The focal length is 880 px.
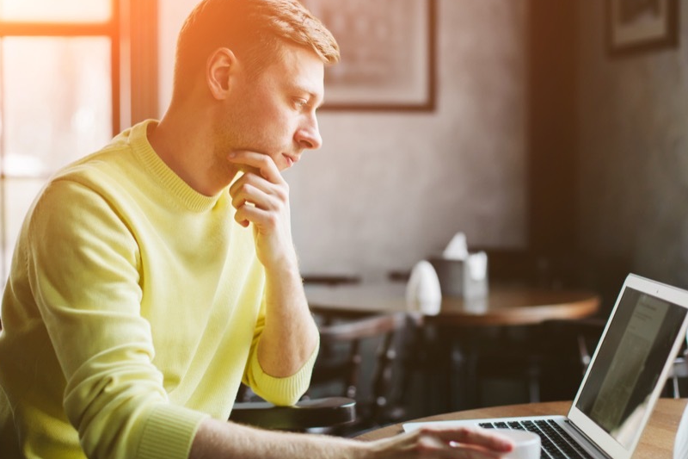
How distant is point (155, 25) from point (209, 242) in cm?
329

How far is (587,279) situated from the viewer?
180 inches

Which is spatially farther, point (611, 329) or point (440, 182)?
point (440, 182)

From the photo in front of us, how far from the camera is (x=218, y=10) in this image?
1334 millimetres

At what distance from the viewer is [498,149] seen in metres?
4.75

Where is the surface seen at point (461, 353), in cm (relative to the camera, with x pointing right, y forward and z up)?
(56, 418, -59)

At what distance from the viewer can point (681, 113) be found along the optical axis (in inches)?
148

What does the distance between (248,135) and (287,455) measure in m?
0.51

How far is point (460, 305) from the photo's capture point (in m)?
3.25

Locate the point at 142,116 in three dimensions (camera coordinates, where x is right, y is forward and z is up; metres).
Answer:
(-0.99, 4.37, 0.55)

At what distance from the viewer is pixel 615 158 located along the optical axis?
432cm

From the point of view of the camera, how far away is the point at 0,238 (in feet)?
14.0

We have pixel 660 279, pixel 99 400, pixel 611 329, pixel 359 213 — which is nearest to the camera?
pixel 99 400

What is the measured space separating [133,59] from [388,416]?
2.24 metres

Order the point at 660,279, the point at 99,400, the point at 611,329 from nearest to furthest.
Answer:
the point at 99,400, the point at 611,329, the point at 660,279

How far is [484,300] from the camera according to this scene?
133 inches

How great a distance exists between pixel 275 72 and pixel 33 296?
1.51 feet

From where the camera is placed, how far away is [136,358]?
1066 millimetres

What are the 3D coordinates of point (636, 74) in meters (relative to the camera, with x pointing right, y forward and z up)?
(1.38, 4.11, 0.73)

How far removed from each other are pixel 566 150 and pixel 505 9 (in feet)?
2.69

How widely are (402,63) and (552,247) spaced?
128 cm

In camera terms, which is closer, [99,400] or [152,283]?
[99,400]

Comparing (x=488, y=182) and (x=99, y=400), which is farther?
(x=488, y=182)
